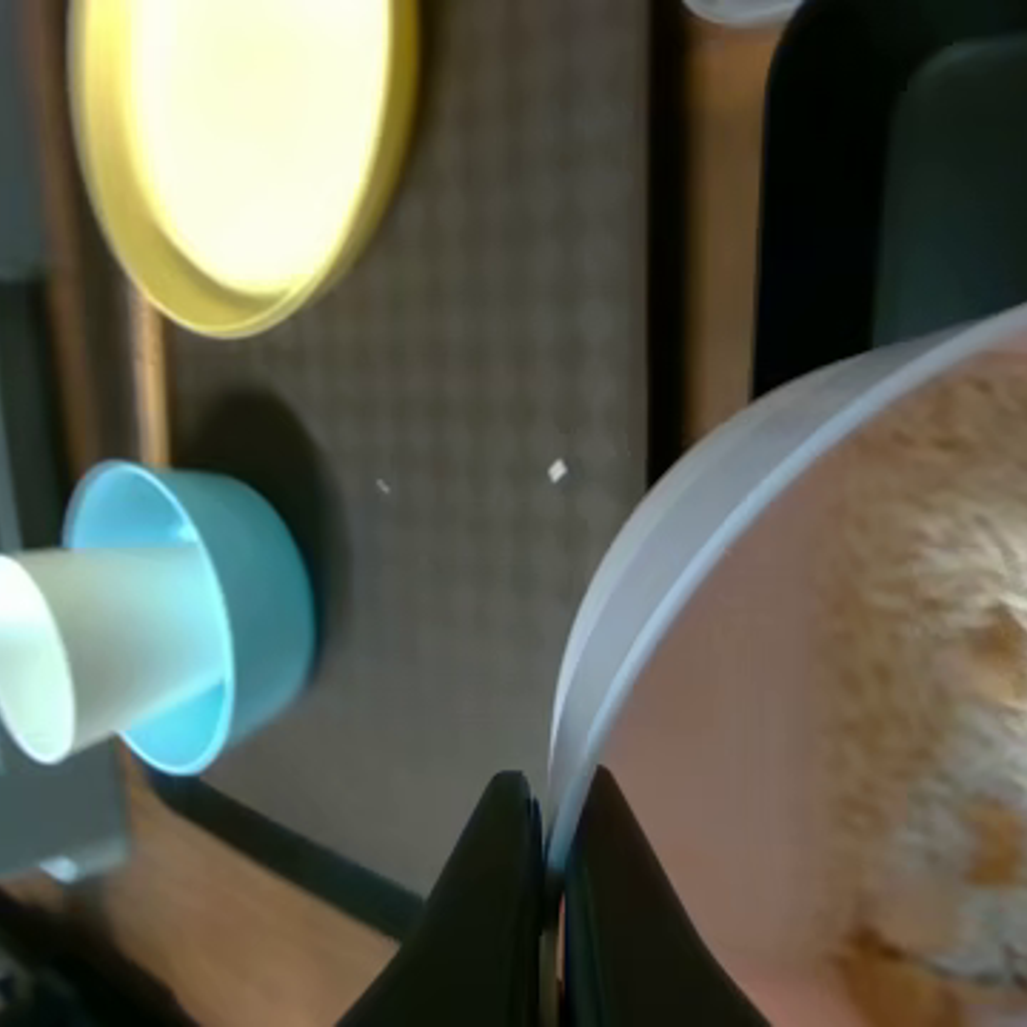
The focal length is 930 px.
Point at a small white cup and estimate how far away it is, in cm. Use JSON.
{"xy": [101, 637], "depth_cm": 31.5}
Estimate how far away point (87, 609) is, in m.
0.316
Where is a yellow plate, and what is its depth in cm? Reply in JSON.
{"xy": [241, 95], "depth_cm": 33.2}
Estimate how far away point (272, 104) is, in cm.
32.3
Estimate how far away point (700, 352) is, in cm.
23.8
